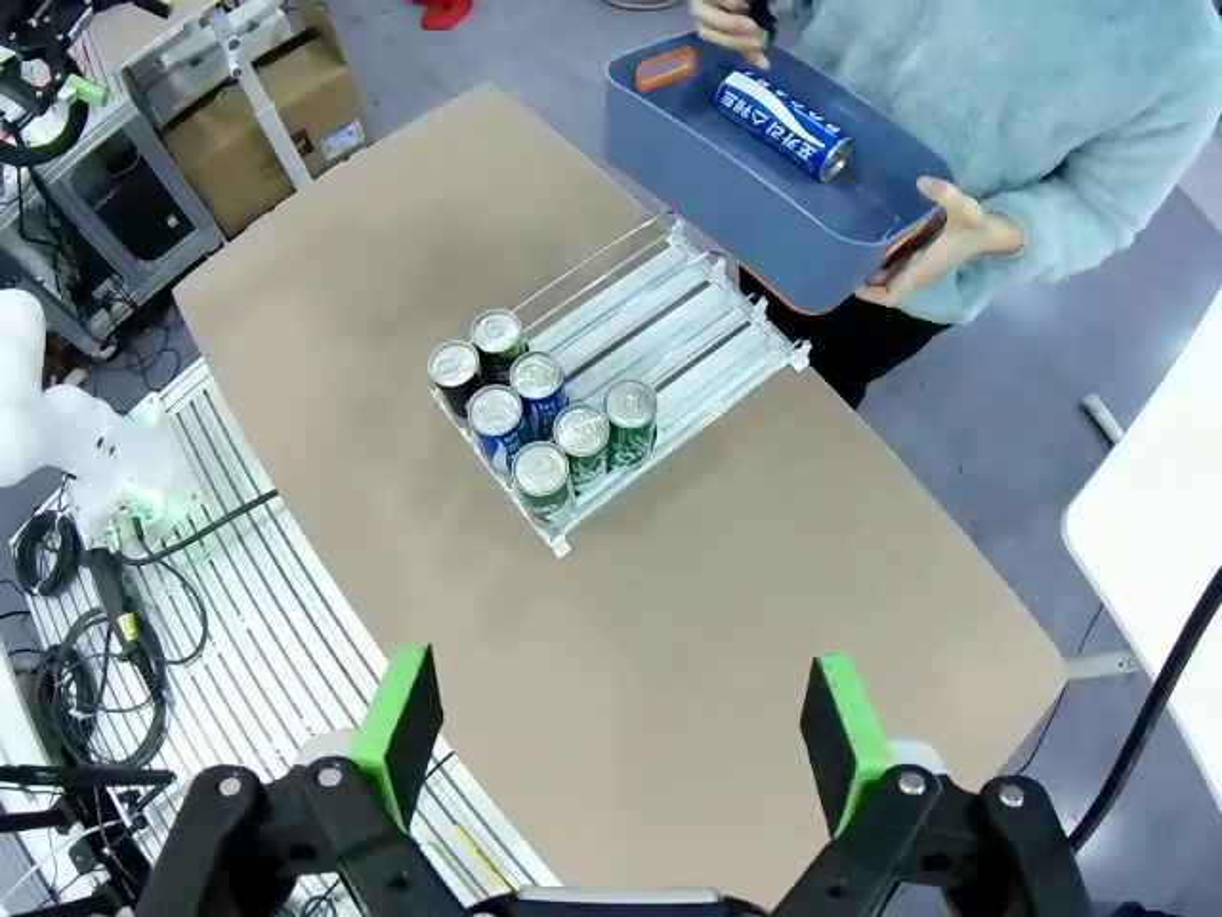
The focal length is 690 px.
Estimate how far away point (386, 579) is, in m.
0.729
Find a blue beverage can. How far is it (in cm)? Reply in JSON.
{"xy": [493, 409], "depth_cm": 63.4}
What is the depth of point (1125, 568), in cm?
72.9
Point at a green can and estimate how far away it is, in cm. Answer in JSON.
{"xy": [541, 467], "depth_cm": 61.9}
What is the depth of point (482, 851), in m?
0.759
